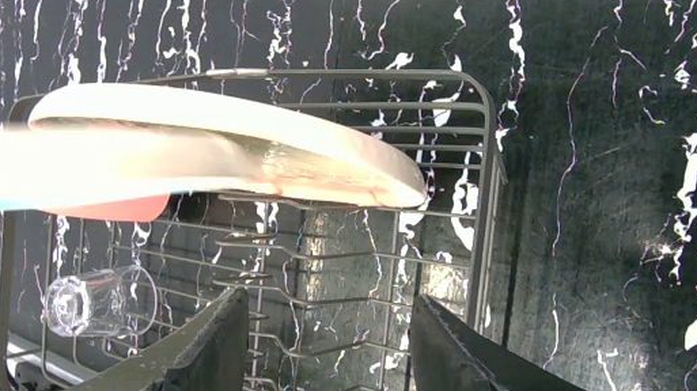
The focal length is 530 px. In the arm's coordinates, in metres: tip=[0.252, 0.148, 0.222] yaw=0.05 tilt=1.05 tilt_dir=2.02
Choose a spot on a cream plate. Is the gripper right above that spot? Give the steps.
Cream plate: at (311, 158)
Going straight down, the gripper lands at: (522, 279)
Offset right in the image: about -0.041 m
Offset up in the image: about 0.054 m
Image right, in the arm's axes = (cos(yaw), sin(yaw)) = (cos(0.05), sin(0.05)) = (0.999, 0.050)
Image up, in the arm's axes = (-sin(yaw), cos(yaw)) = (-0.050, 0.999)
Move = offset right * image right + offset up * image up = -0.041 * (0.999, 0.050) + 0.054 * (-0.050, 0.999) = (-0.044, 0.052) m
New position = tip + move = (0.252, 0.148) + (-0.044, 0.052) = (0.208, 0.200) m
Distance to move = sqrt((-0.044)^2 + 0.052^2) = 0.068 m
Lined up (within 0.02 m)? 0.068 >= 0.02, so no
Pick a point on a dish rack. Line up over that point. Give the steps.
Dish rack: at (332, 274)
Going straight down, the gripper lands at: (522, 279)
Offset right in the image: about -0.138 m
Offset up in the image: about 0.003 m
Image right, in the arm's axes = (cos(yaw), sin(yaw)) = (cos(0.05), sin(0.05)) = (0.999, 0.050)
Image up, in the arm's axes = (-sin(yaw), cos(yaw)) = (-0.050, 0.999)
Move = offset right * image right + offset up * image up = -0.138 * (0.999, 0.050) + 0.003 * (-0.050, 0.999) = (-0.138, -0.004) m
New position = tip + move = (0.252, 0.148) + (-0.138, -0.004) = (0.114, 0.144) m
Distance to move = sqrt((-0.138)^2 + (-0.004)^2) = 0.138 m
Lined up already (within 0.02 m)? 0.138 >= 0.02, so no
